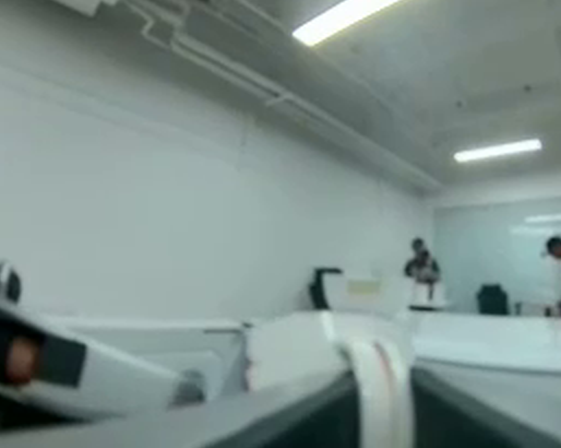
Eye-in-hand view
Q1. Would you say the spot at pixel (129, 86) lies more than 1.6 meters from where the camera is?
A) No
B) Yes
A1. B) Yes

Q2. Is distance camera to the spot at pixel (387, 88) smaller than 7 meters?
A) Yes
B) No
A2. A) Yes

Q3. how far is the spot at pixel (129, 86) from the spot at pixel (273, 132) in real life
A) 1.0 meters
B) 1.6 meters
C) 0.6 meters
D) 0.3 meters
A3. B) 1.6 meters

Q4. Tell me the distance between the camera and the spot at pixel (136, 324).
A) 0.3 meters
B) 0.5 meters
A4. A) 0.3 meters

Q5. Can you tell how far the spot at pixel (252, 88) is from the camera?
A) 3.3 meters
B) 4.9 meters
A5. A) 3.3 meters

